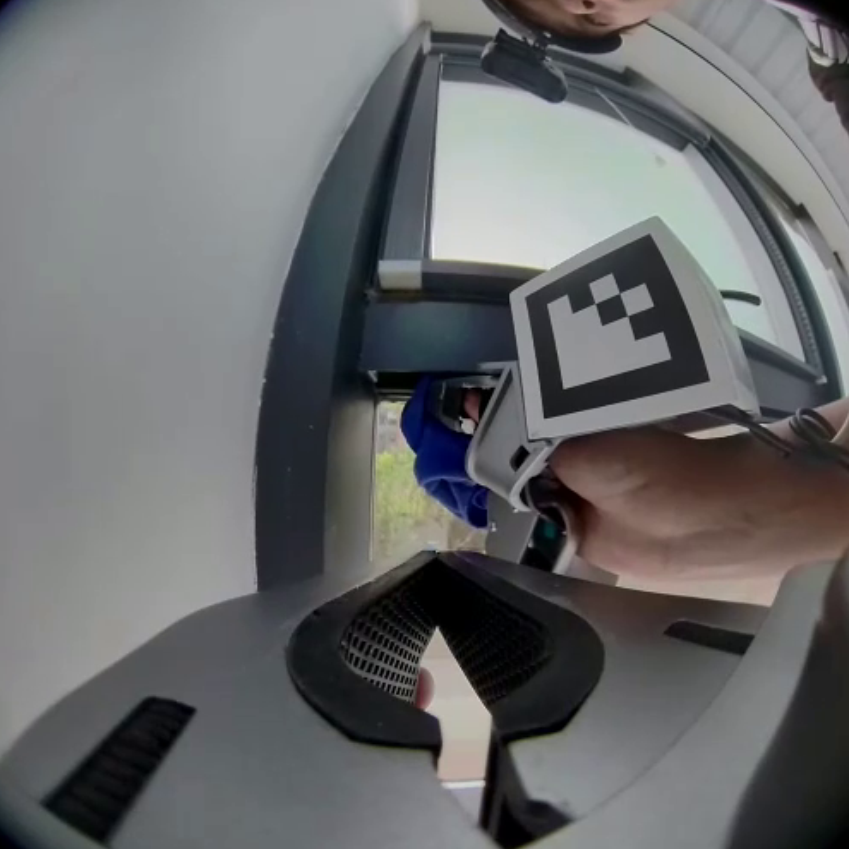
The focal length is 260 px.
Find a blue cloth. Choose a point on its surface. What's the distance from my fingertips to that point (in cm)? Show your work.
Where the fingertips would meet: at (448, 539), depth ≈ 11.0 cm
Blue cloth: at (441, 450), depth ≈ 20.8 cm
Forward = object depth - fingertip depth = 20.8 - 11.0 = 9.8 cm
Right of the fingertips ≈ 0.1 cm
Down from the fingertips ≈ -2.9 cm
Total distance = sqrt(forward^2 + right^2 + down^2) = sqrt(9.8^2 + 0.1^2 + (-2.9)^2) = 10.2 cm
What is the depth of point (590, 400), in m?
0.099
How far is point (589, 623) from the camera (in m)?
0.039
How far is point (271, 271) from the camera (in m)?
0.131
